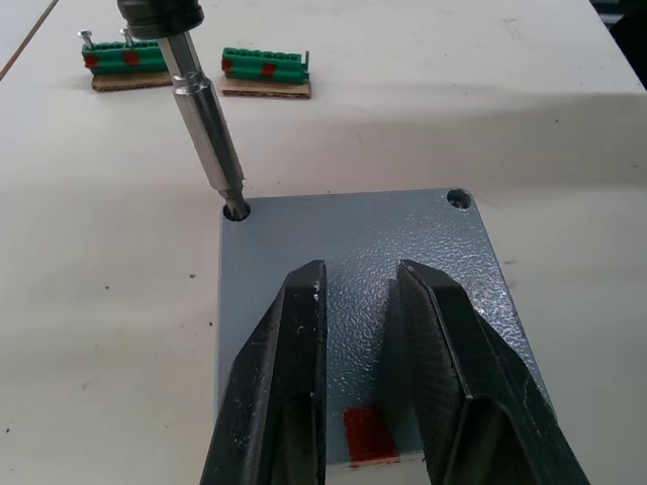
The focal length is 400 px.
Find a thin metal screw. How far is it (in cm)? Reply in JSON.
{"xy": [84, 34], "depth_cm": 19.9}
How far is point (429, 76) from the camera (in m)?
0.24
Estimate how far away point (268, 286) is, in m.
0.10
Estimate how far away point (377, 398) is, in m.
0.09
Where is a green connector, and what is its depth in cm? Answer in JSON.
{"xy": [108, 58], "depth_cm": 20.8}
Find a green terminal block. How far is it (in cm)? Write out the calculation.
Pixel: (241, 63)
Edge pixels: (221, 63), (307, 68)
Size in pixels = sqrt((307 - 221)^2 + (68 - 63)^2) = 86 px
Actual size ≈ 4.7 cm
Distance from the camera = focal length * actual size / size in pixels = 400 * 4.7 / 86 = 21.9 cm
